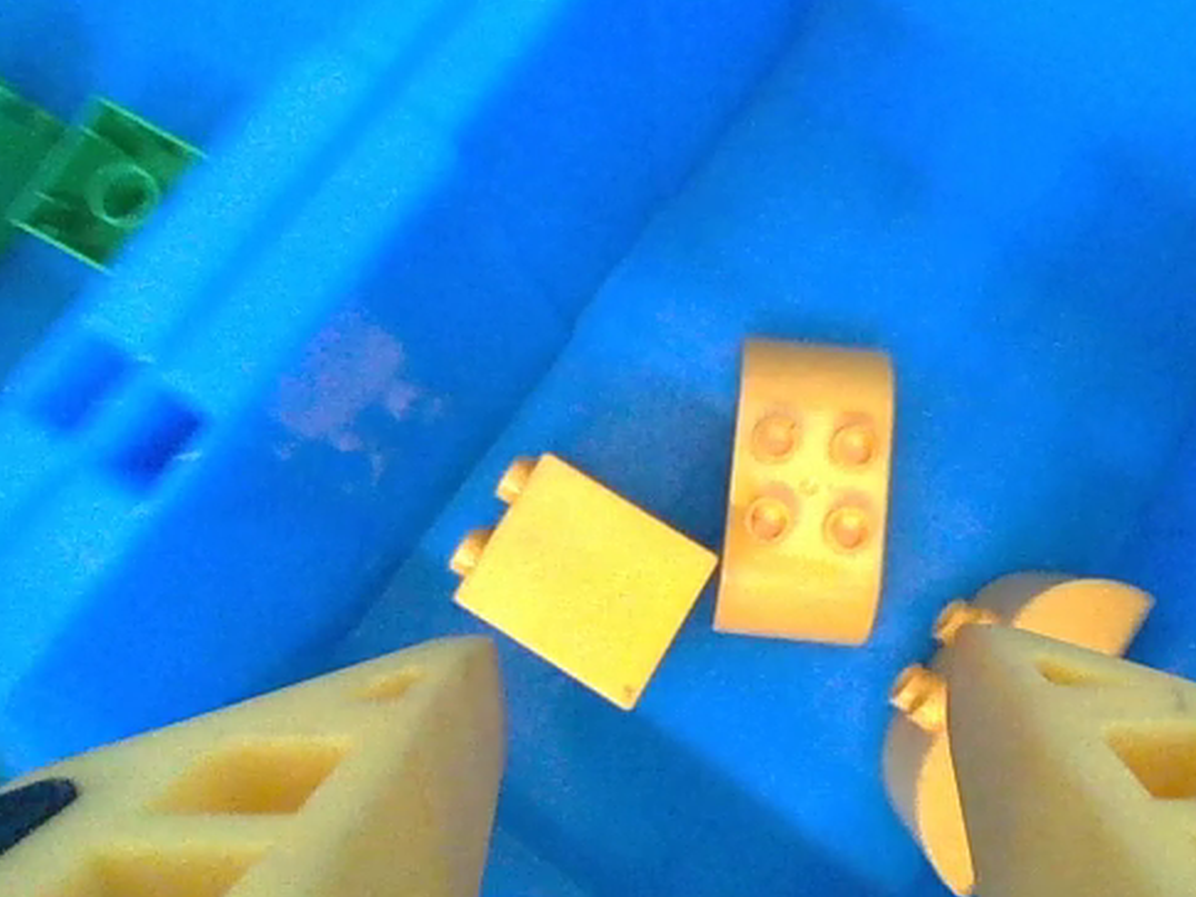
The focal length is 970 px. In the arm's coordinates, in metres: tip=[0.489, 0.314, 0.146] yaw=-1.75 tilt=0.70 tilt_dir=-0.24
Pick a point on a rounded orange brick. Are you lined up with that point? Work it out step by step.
Rounded orange brick: at (807, 494)
Where the gripper would land if lowered vertically: (703, 621)
Offset right in the picture: about 0.021 m
Offset up in the picture: about 0.025 m
Picture right, in the arm's axes = (cos(yaw), sin(yaw)) = (cos(-1.75), sin(-1.75)) = (-0.178, -0.984)
Picture up, in the arm's axes = (-sin(yaw), cos(yaw)) = (0.984, -0.178)
Move = offset right * picture right + offset up * picture up = 0.021 * (-0.178, -0.984) + 0.025 * (0.984, -0.178) = (0.021, -0.025) m
Target = tip + move = (0.489, 0.314) + (0.021, -0.025) = (0.510, 0.289) m
Distance to move = sqrt(0.021^2 + (-0.025)^2) = 0.033 m
Lined up (within 0.02 m)? 0.033 >= 0.02, so no
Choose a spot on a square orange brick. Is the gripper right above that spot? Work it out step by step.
Square orange brick: at (585, 582)
Where the gripper would land if lowered vertically: (703, 621)
Offset right in the picture: about -0.022 m
Offset up in the picture: about 0.009 m
Picture right, in the arm's axes = (cos(yaw), sin(yaw)) = (cos(-1.75), sin(-1.75)) = (-0.178, -0.984)
Picture up, in the arm's axes = (-sin(yaw), cos(yaw)) = (0.984, -0.178)
Move = offset right * picture right + offset up * picture up = -0.022 * (-0.178, -0.984) + 0.009 * (0.984, -0.178) = (0.013, 0.020) m
Target = tip + move = (0.489, 0.314) + (0.013, 0.020) = (0.502, 0.334) m
Distance to move = sqrt(0.013^2 + 0.020^2) = 0.024 m
Lined up (within 0.02 m)? 0.024 >= 0.02, so no
